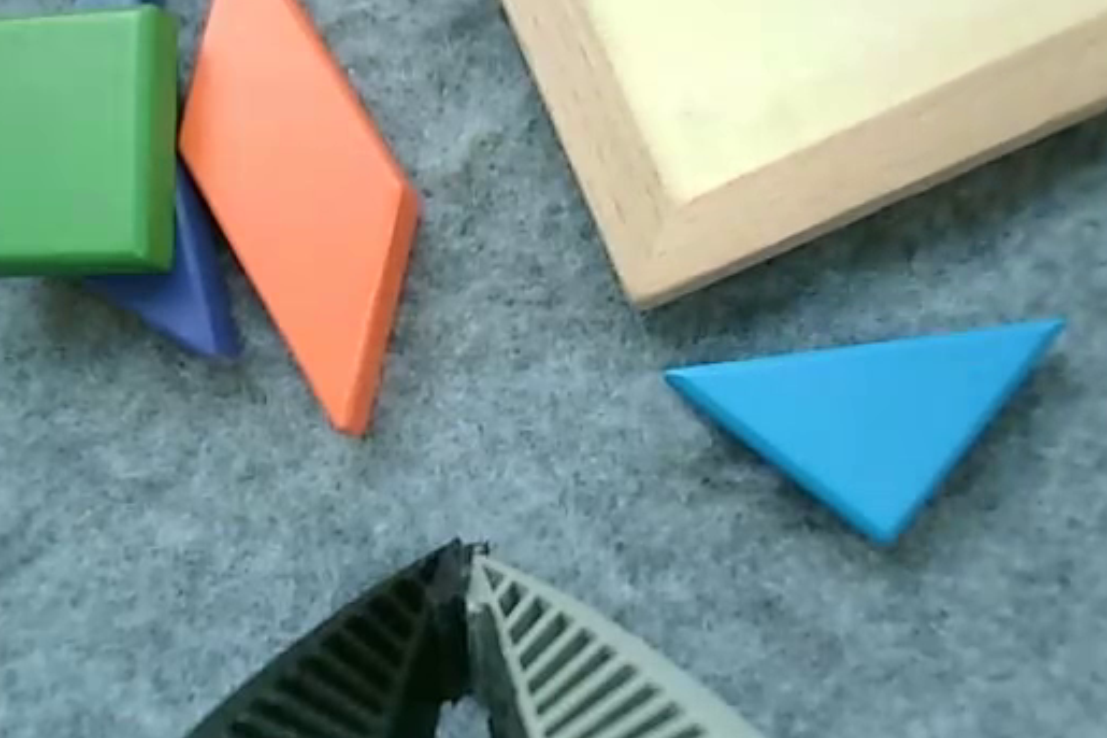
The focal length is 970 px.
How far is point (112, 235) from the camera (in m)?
0.12
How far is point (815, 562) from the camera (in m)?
0.12
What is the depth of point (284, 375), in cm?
13.6
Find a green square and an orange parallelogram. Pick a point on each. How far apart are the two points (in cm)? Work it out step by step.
Green square: at (50, 140), depth ≈ 12.7 cm
Orange parallelogram: at (295, 173), depth ≈ 12.9 cm
Gap in the image plane ≈ 3.2 cm
Depth gap = 12.9 − 12.7 = 0.2 cm
Straight-line distance = √(gap in the image plane² + depth gap²) = √(3.2² + 0.2²) = 3.2 cm
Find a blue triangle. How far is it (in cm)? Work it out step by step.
Location: (875, 409)
Opposite edges: (863, 344), (889, 540)
Span in pixels = √((889 − 863)² + (540 − 344)²) = 198 px
Physical span ≈ 2.3 cm
Distance = focal length × physical span ÷ span in pixels = 970 × 2.3 ÷ 198 = 11.3 cm
